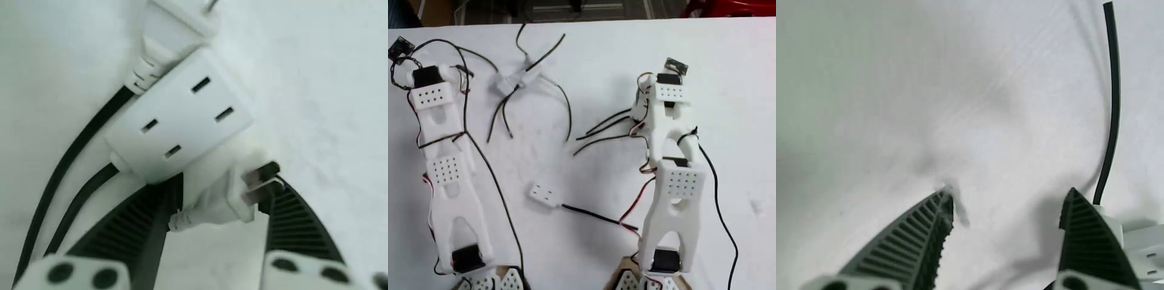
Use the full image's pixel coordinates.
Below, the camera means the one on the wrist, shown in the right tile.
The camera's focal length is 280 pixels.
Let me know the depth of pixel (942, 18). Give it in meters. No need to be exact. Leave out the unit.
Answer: 0.14
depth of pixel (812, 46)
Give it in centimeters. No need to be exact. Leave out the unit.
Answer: 12
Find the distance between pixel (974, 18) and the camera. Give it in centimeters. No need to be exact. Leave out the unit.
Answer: 14
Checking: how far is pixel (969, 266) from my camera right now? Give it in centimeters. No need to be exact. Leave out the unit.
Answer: 16
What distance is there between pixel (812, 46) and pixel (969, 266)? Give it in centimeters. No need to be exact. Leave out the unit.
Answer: 14
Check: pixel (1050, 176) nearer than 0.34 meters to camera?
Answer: Yep.
